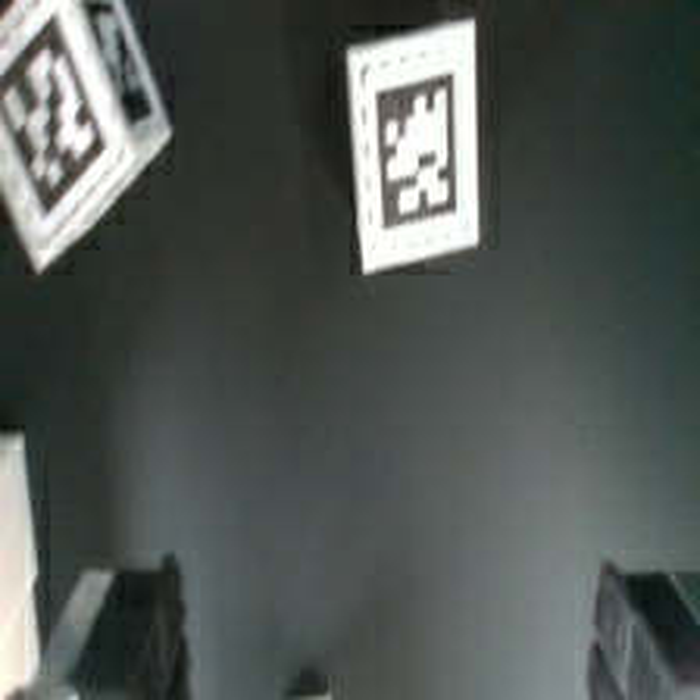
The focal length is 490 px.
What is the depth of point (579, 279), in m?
0.168
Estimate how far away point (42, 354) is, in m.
0.161
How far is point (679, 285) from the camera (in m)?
0.170
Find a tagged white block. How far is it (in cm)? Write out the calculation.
Pixel: (414, 126)
Edge pixels: (356, 149), (477, 141)
Span in pixels = √((477 - 356)² + (149 - 141)²) = 121 px
Actual span ≈ 3.1 cm
Depth = focal length × actual span / span in pixels = 490 × 3.1 / 121 = 12.6 cm
